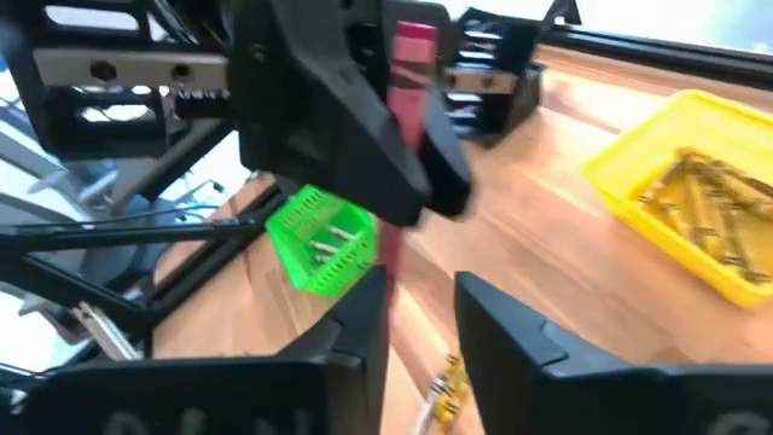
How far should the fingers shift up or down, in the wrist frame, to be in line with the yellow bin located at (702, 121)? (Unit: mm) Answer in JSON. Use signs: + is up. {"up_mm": 18}
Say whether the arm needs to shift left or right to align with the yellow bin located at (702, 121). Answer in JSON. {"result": "right"}
